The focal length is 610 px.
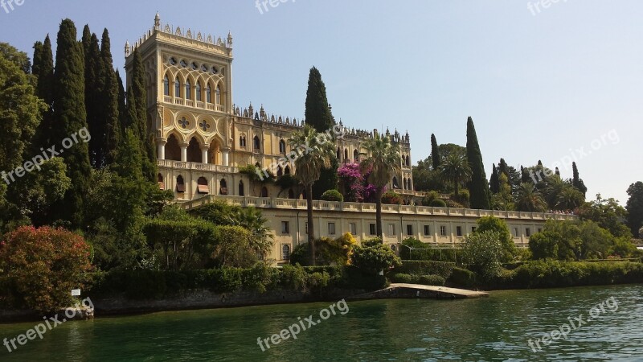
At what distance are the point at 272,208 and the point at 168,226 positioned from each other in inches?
554

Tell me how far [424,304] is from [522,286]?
16736 millimetres

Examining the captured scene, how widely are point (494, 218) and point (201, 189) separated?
28.9 meters

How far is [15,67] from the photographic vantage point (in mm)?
31531

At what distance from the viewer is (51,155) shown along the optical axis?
38688mm

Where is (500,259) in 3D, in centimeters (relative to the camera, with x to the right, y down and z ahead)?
(1577, 691, 5378)

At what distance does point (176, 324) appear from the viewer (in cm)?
3048

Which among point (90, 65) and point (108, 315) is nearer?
point (108, 315)

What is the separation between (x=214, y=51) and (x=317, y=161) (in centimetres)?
2483

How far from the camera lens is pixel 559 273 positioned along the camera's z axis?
5250 centimetres

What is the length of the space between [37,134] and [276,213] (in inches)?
775

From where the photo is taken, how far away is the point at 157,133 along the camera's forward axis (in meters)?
59.7

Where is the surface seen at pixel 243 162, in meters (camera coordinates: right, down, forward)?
(-8.72, -2.03, 68.56)

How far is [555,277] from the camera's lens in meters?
52.4

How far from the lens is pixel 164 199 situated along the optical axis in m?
44.4

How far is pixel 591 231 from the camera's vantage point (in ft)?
206

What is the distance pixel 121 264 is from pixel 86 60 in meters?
17.9

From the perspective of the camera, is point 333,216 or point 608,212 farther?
point 608,212

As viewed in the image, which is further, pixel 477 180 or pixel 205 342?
pixel 477 180

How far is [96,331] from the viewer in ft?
92.4

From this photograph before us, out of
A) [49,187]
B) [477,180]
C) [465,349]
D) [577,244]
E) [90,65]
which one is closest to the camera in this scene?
[465,349]

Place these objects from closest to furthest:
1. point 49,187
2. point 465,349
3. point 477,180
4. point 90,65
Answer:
point 465,349 < point 49,187 < point 90,65 < point 477,180

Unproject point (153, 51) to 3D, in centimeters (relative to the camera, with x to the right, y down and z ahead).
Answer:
(-1707, -1322, 6212)
